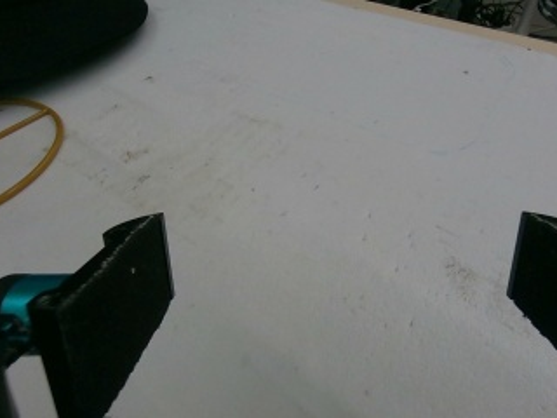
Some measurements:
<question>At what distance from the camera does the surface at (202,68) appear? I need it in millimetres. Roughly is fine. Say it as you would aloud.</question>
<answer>Three hundred eighty-five millimetres</answer>
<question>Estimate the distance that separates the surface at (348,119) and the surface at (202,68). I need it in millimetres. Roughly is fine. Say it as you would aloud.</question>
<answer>One hundred sixty-seven millimetres</answer>
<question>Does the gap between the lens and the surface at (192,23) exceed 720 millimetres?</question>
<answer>No</answer>
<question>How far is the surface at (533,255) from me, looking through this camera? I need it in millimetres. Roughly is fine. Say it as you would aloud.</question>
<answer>Eighty-two millimetres</answer>
